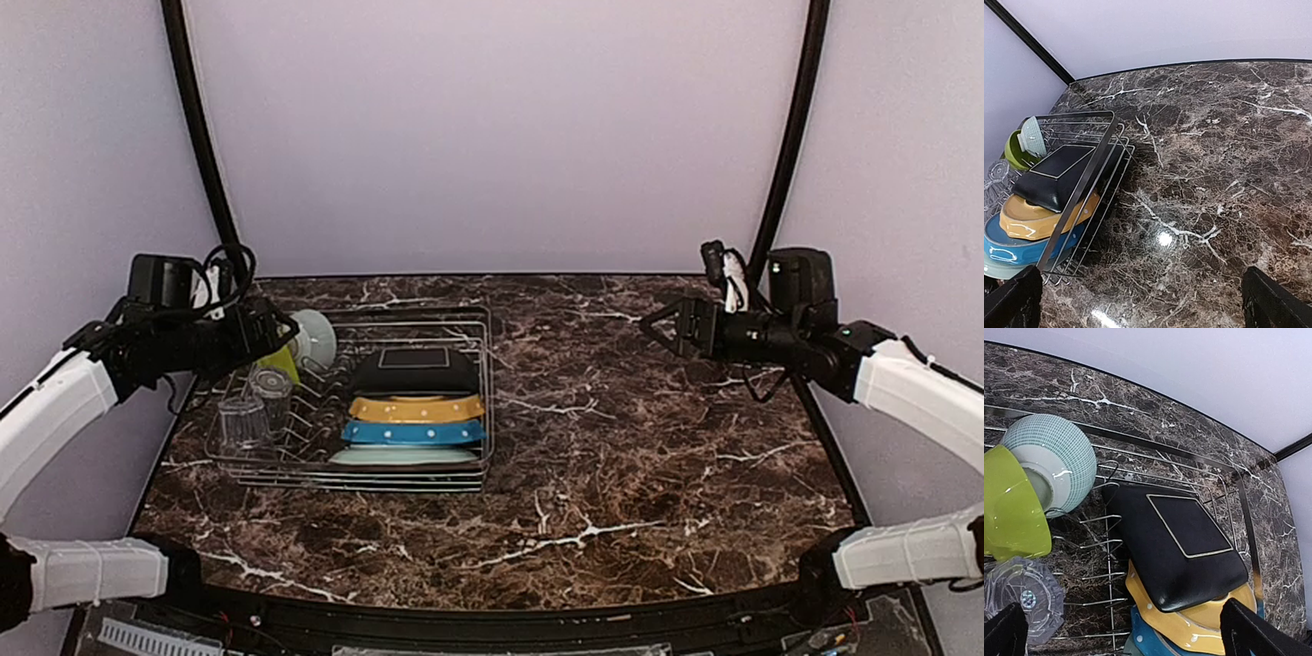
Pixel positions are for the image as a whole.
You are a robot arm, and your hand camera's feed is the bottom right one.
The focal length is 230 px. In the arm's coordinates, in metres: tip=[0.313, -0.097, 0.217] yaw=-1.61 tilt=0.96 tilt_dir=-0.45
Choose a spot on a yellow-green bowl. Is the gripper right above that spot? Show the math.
Yellow-green bowl: at (1002, 502)
Where the gripper would land: (1065, 606)
Error right in the image ≈ -0.057 m
Error up in the image ≈ 0.070 m
Image right, in the arm's axes = (cos(yaw), sin(yaw)) = (cos(-1.61), sin(-1.61)) = (-0.039, -0.999)
Image up, in the arm's axes = (-sin(yaw), cos(yaw)) = (0.999, -0.039)
Move = error right × image right + error up × image up = -0.057 × (-0.039, -0.999) + 0.070 × (0.999, -0.039) = (0.072, 0.054) m
New position = tip + move = (0.313, -0.097) + (0.072, 0.054) = (0.385, -0.043) m
Distance to move = √(0.072² + 0.054²) = 0.090 m
Lined up (within 0.02 m)? 0.090 ≥ 0.02, so no
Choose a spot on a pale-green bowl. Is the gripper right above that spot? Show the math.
Pale-green bowl: at (1053, 457)
Where the gripper would land: (1065, 606)
Error right in the image ≈ -0.024 m
Error up in the image ≈ 0.119 m
Image right, in the arm's axes = (cos(yaw), sin(yaw)) = (cos(-1.61), sin(-1.61)) = (-0.039, -0.999)
Image up, in the arm's axes = (-sin(yaw), cos(yaw)) = (0.999, -0.039)
Move = error right × image right + error up × image up = -0.024 × (-0.039, -0.999) + 0.119 × (0.999, -0.039) = (0.120, 0.019) m
New position = tip + move = (0.313, -0.097) + (0.120, 0.019) = (0.433, -0.078) m
Distance to move = √(0.120² + 0.019²) = 0.121 m
Lined up (within 0.02 m)? 0.121 ≥ 0.02, so no
